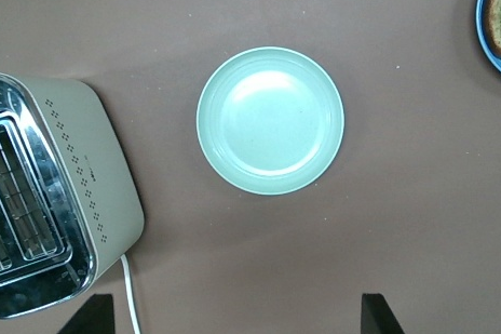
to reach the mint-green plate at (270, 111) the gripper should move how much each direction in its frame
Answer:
Head 1.6 cm right, 7.0 cm up and 42.2 cm forward.
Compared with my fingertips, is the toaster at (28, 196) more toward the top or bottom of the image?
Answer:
The toaster at (28, 196) is closer to the top edge than the fingertips.
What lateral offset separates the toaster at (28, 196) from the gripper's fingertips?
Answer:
Something like 24.1 cm left.
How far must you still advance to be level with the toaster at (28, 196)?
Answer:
It's 27.5 cm.
